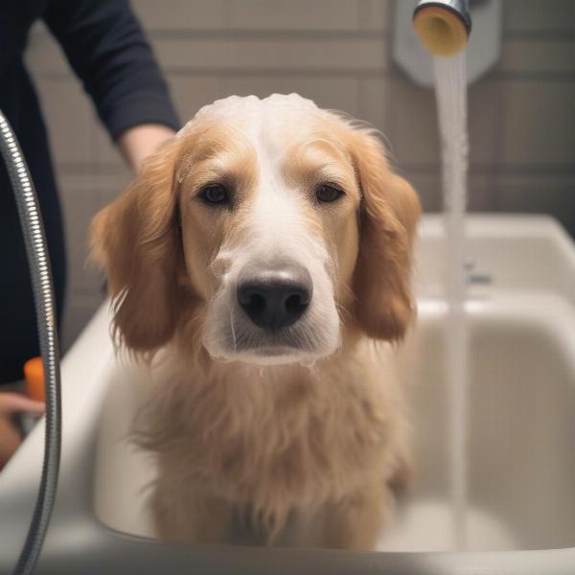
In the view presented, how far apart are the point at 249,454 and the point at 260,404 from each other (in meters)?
0.05

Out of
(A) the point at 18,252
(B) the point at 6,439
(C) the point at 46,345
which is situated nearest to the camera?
(C) the point at 46,345

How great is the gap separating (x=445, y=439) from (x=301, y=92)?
0.66 meters

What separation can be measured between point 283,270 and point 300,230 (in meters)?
0.06

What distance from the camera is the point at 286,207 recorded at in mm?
606

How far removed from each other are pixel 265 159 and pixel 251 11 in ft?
2.64

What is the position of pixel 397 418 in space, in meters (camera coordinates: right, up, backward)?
(0.13, -0.16, -0.87)

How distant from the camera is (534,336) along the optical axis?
1.12 m

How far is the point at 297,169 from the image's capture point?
62 cm

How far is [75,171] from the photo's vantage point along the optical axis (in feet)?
4.66

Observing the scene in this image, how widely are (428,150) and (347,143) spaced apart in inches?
28.5

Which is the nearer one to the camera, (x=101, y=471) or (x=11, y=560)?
(x=11, y=560)

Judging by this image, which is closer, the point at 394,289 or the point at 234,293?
the point at 234,293

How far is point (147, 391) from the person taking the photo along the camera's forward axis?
85 centimetres

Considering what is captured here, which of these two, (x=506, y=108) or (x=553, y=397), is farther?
(x=506, y=108)

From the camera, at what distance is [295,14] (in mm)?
1322

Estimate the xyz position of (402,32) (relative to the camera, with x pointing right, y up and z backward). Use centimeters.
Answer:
(20, 45, -129)

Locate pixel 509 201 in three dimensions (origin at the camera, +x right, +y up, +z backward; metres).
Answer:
(0.44, 0.17, -1.43)

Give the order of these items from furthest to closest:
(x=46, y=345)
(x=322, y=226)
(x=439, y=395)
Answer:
(x=439, y=395) > (x=322, y=226) > (x=46, y=345)

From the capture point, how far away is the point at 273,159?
0.62 metres

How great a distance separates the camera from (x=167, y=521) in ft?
2.59

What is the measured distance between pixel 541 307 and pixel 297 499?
56cm

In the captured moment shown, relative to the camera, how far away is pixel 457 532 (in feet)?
3.48
